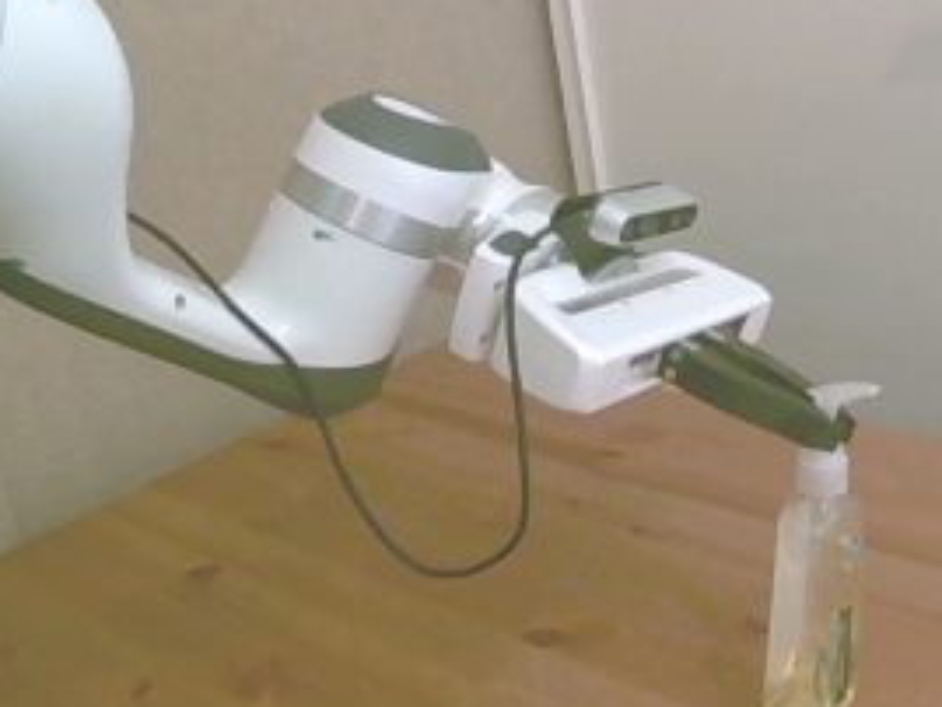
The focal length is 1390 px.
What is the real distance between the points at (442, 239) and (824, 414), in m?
0.23
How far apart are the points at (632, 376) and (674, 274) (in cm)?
10.2
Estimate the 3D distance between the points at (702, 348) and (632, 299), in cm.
4.9
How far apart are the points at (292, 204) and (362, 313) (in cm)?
6.9
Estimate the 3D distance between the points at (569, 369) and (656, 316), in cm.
8.2
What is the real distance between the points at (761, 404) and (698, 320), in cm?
6.6
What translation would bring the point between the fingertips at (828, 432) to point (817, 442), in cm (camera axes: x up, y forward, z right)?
-0.5, -0.5, -0.6
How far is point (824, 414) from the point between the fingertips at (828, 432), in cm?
1.2
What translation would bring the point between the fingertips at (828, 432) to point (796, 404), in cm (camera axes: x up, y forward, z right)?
1.5, -0.4, -1.7
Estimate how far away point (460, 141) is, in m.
0.77
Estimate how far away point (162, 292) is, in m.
0.67
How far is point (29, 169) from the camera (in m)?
0.57
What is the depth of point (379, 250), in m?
0.74
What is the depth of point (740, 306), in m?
0.82
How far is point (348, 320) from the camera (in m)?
0.74
